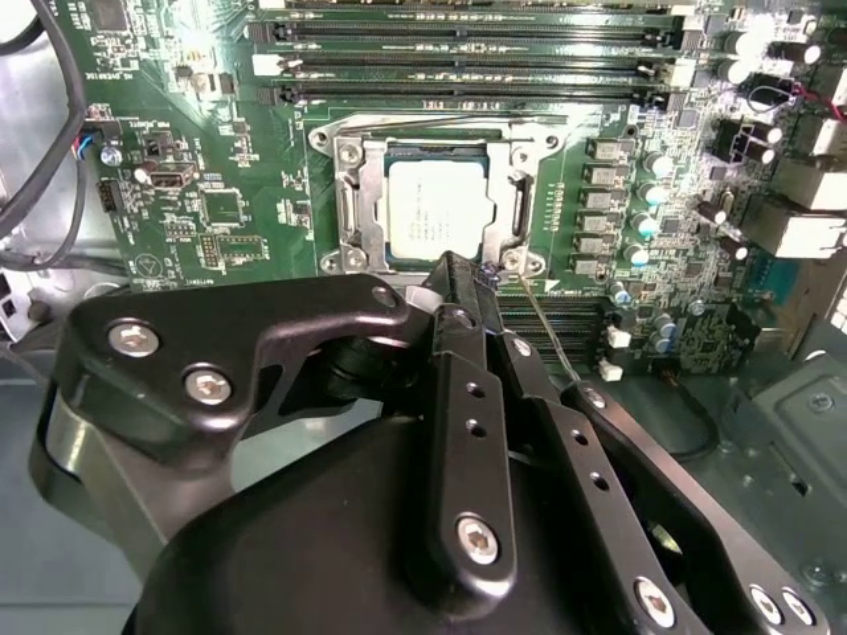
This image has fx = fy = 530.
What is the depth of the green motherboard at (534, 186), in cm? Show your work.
True size ≈ 28.5 cm
Edge pixels: (98, 186), (769, 186)
Apparent size = 769 − 98 = 671 px
Depth = focal length × true size / apparent size = 530 × 28.5 / 671 = 22.5 cm
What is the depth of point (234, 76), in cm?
20.1
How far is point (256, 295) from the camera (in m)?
0.091
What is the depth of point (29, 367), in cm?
25.1
